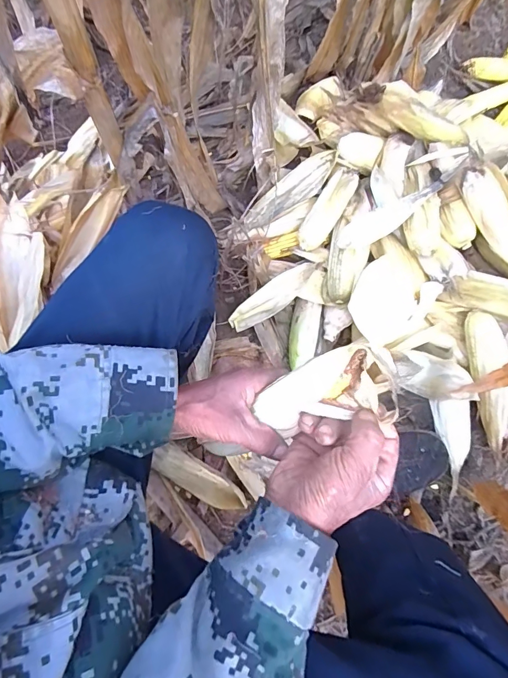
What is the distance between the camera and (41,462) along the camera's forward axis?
0.34 meters

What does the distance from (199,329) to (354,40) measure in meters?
0.78

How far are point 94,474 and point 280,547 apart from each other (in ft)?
0.64

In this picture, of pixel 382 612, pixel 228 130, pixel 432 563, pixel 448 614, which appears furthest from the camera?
pixel 228 130

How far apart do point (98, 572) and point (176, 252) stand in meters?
0.28

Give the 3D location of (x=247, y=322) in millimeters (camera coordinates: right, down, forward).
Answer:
(-17, -39, 812)

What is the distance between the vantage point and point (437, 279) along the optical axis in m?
0.78

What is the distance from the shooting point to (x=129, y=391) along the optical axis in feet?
1.19

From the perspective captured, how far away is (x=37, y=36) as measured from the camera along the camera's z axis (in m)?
0.39

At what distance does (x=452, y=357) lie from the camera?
83.8 cm

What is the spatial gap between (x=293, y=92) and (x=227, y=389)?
0.89m

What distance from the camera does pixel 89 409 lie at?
0.35 m

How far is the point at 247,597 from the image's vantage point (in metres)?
0.32

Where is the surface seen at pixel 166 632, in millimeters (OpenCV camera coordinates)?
(-69, 221, 322)

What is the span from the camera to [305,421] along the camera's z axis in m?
0.37

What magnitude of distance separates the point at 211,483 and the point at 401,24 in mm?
958

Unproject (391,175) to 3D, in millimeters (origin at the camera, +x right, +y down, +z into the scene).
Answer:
(281, -344, 809)

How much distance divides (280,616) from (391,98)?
0.83 metres

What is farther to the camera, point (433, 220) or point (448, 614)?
point (433, 220)

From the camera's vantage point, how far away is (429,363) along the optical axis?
32.91 inches

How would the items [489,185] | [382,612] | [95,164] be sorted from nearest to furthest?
[382,612]
[95,164]
[489,185]

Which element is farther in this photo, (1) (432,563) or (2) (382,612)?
(1) (432,563)

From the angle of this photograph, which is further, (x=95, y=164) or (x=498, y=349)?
(x=498, y=349)
